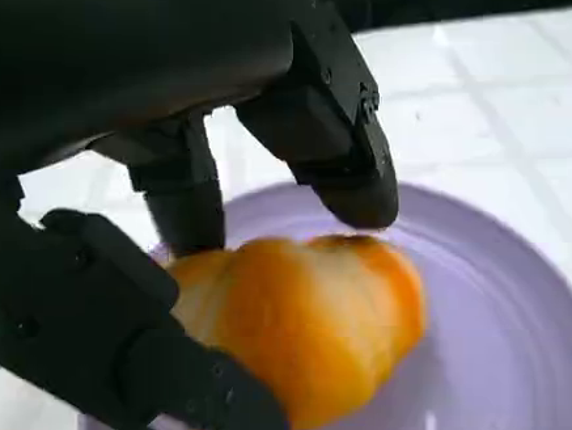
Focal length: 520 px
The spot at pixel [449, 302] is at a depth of 231 millimetres.
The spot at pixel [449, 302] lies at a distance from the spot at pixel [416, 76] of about 224 millimetres.
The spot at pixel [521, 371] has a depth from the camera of 203 millimetres.
